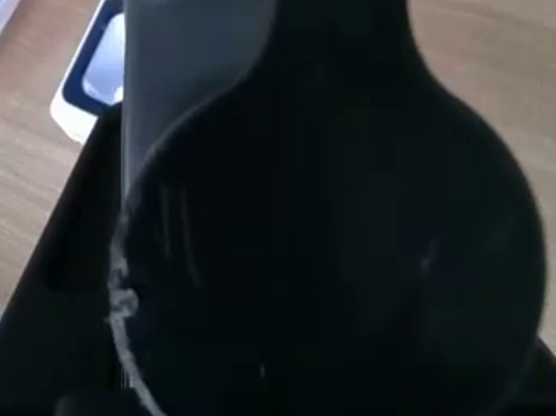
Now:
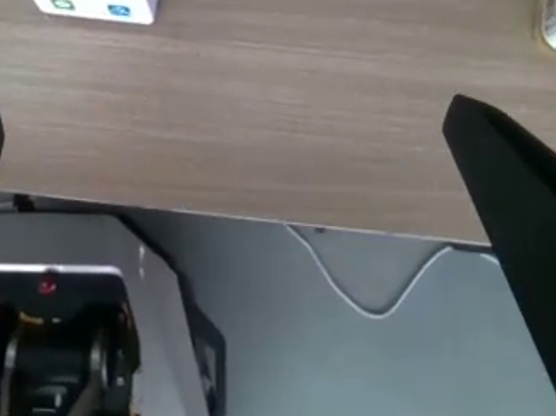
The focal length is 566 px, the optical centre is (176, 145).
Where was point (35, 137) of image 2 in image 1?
[19, 256]
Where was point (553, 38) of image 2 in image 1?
out of view
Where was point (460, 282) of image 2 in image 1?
out of view
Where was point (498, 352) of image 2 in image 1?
out of view
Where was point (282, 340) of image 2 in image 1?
out of view
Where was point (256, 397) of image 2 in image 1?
out of view
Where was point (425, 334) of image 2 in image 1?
out of view
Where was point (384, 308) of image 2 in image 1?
out of view
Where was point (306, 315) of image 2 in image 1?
out of view
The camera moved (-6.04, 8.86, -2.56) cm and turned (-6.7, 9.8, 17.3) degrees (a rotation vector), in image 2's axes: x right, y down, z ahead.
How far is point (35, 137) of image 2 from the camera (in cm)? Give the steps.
Same point in image 1: (19, 256)
Lens distortion: small
Without the rotation = (19, 256) rotated by (6.7, -9.8, -17.3) degrees = (-53, 252)
Shift in y = 252 - 137 = 115 px
Pixels from centre = 252 - 145 = 107 px
Depth = (focal length * move down - pixels from centre * move ahead) / shift = (566 * 8.86 - 107 * (-2.56)) / 115 = (5014.76 - (-273.92)) / 115 = 5288.68 / 115 = 46.0 cm
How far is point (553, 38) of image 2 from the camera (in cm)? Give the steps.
Same point in image 1: out of view, so can't triangulate
Estimated depth ≈ 40.6 cm
